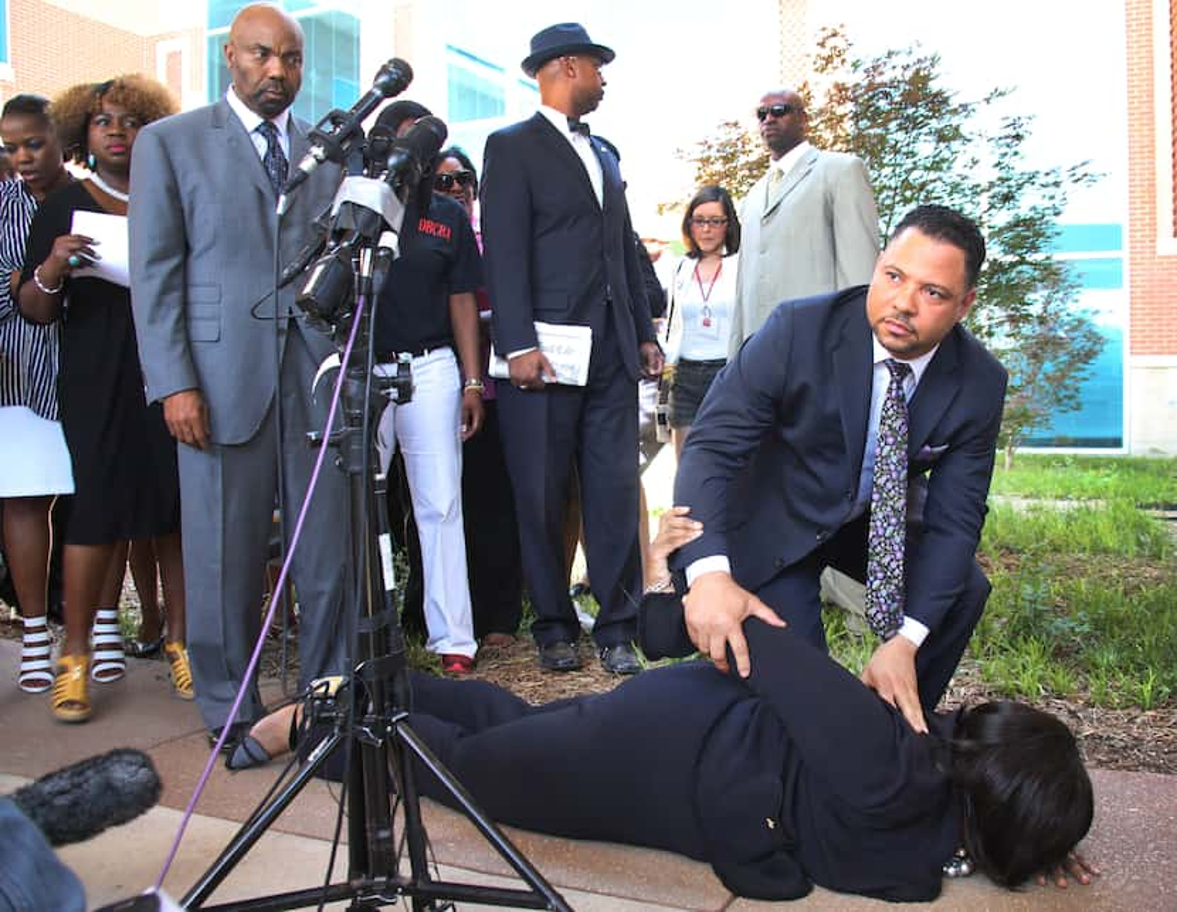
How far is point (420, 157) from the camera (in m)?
2.453
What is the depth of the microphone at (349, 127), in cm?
249.0
